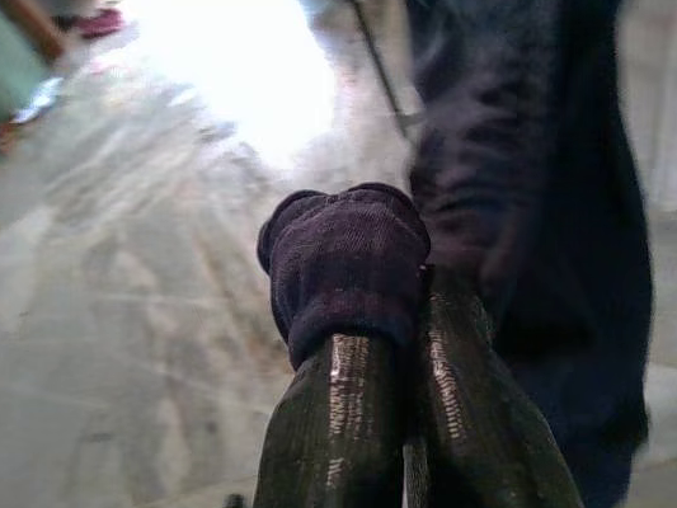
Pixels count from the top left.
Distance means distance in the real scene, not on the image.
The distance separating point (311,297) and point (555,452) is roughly 38 mm.
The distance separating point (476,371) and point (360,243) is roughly 26 mm.
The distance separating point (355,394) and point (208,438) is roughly 982 mm.
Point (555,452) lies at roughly 58 mm from the camera.
